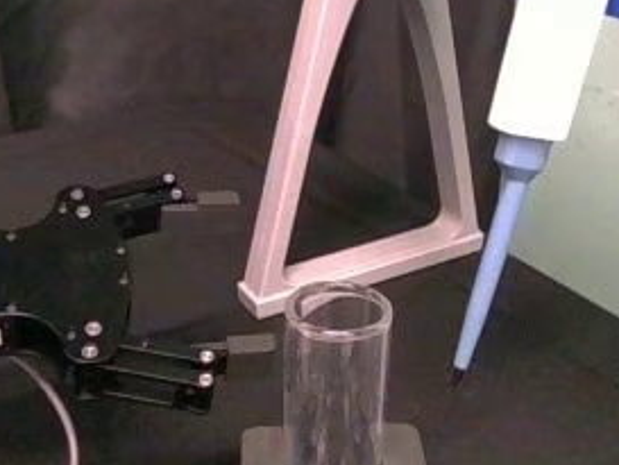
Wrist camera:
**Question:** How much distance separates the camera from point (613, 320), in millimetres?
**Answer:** Maybe 524 millimetres.

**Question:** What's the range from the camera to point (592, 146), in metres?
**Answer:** Estimated at 0.872 metres.

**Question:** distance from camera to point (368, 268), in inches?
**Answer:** The camera is 21.8 inches from point (368, 268).

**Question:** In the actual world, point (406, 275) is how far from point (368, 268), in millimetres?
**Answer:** Close to 31 millimetres.

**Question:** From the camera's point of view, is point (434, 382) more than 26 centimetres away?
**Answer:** yes

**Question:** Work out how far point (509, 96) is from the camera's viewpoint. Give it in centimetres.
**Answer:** About 31.5 centimetres from the camera.

